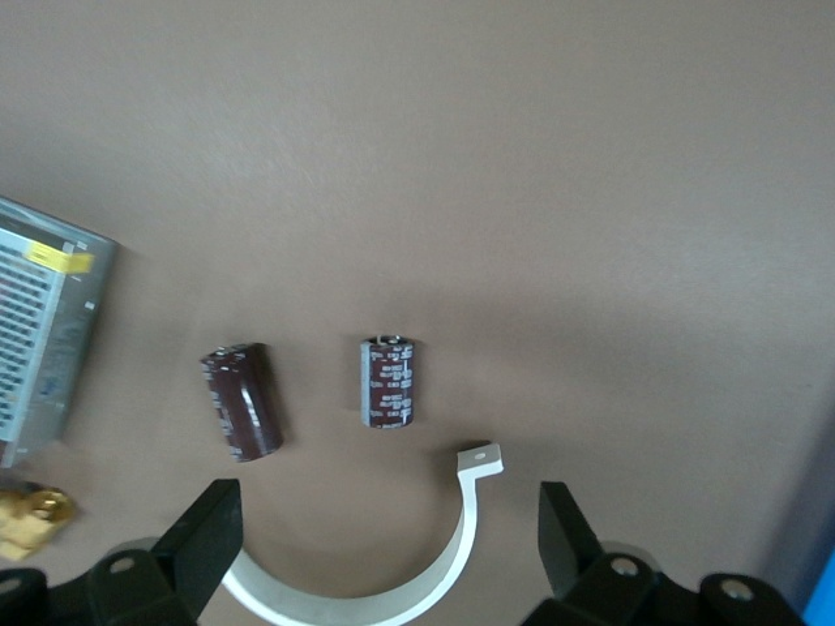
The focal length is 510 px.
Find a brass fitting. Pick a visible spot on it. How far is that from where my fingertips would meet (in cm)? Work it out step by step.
Where the fingertips would meet: pixel (389, 509), depth: about 16.4 cm
Brass fitting: pixel (26, 515), depth: about 29.1 cm
Forward = object depth - fingertip depth = 29.1 - 16.4 = 12.7 cm
Right of the fingertips: about -21.9 cm
Down from the fingertips: about 5.2 cm
Straight-line distance = sqrt(forward^2 + right^2 + down^2) = sqrt(12.7^2 + (-21.9)^2 + 5.2^2) = 25.8 cm
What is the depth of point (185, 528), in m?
0.121
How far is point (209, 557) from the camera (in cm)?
12.9
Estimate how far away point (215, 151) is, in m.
0.278
